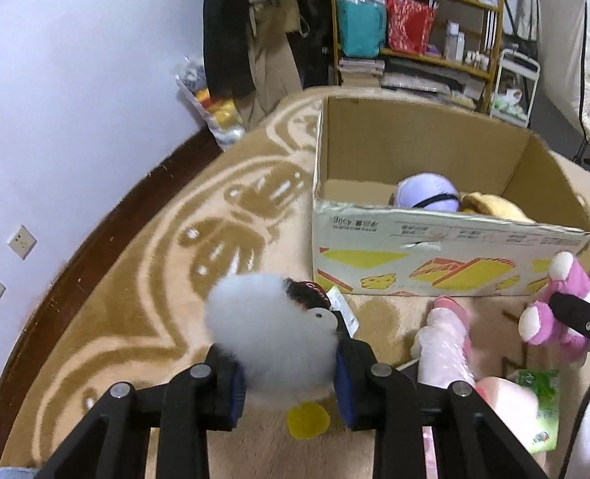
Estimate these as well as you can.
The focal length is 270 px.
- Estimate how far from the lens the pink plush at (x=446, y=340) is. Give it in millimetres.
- Approximately 159 mm.
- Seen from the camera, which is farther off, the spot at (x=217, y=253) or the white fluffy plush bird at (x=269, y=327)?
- That would be the spot at (x=217, y=253).
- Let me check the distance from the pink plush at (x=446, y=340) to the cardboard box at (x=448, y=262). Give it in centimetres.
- My estimate is 5.6 cm.
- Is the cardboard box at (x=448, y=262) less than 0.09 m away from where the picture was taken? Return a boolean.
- false
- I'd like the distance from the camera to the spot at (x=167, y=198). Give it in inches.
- It's about 44.4 in away.
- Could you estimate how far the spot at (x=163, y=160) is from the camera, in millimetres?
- That's 1079 mm.
